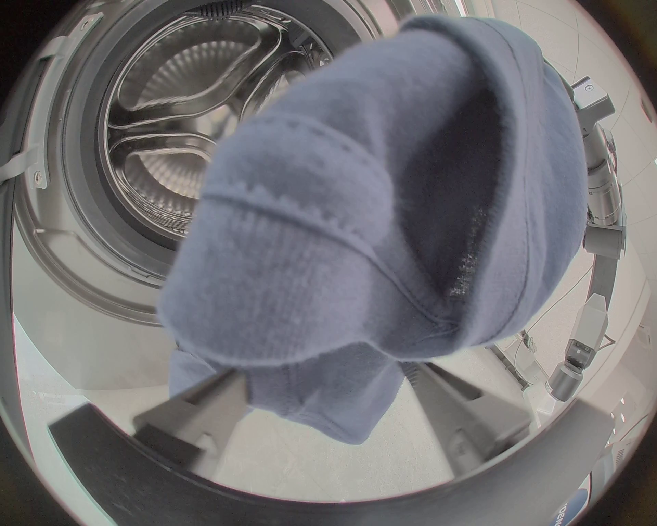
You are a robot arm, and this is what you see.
Q: Is the gap between the camera and pixel (218, 138) smaller than 50 centimeters?
A: Yes.
Q: Can you measure pixel (215, 121) to pixel (218, 138), in cm?
A: 3.9 centimeters.
Q: Is pixel (215, 121) nearer the camera than pixel (177, 190) is?
A: Yes.
Q: Checking: how far is pixel (211, 124) from my camera right now, in cm?
A: 26.2 centimeters.
